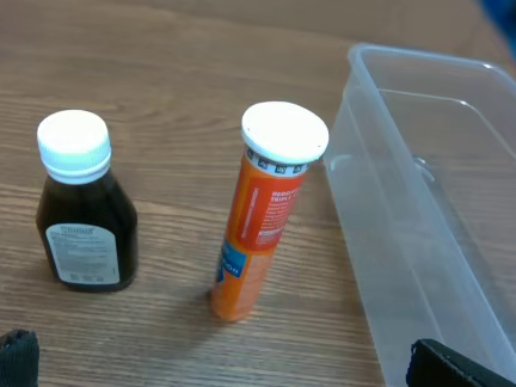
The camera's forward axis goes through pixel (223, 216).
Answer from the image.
Give the brown bottle's location relative to the fingertip point as (x, y, z) in m; axes follow the camera with x right, y down, z forward.
(-0.064, -0.035, 0.090)
